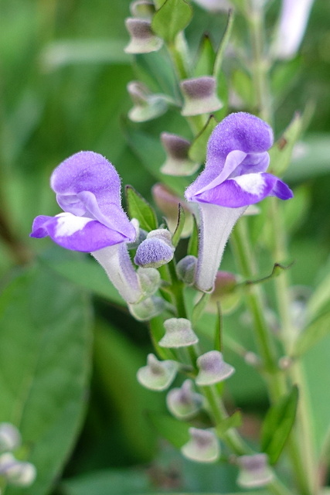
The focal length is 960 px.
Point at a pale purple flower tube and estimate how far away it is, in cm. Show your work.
Position in the image: (230, 185)
Edges: (199, 288), (253, 115)
Size in the image = sqrt((253 - 199)**2 + (288 - 115)**2) = 181 px
Actual size ~ 2.0 cm
Depth = focal length * actual size / size in the image = 960 * 2.0 / 181 = 10.6 cm
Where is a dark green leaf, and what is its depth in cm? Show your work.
Position in the image: (279, 425)
Edges: (269, 461), (294, 386)
Size in the image = sqrt((294 - 269)**2 + (461 - 386)**2) = 79 px
Actual size ~ 1.1 cm
Depth = focal length * actual size / size in the image = 960 * 1.1 / 79 = 13.4 cm
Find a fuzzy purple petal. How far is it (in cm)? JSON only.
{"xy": [76, 232], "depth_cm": 10.0}
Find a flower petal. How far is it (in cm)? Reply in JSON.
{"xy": [246, 190], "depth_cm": 10.1}
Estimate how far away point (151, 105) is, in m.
0.124
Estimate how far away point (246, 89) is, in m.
0.142
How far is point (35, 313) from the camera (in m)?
0.151
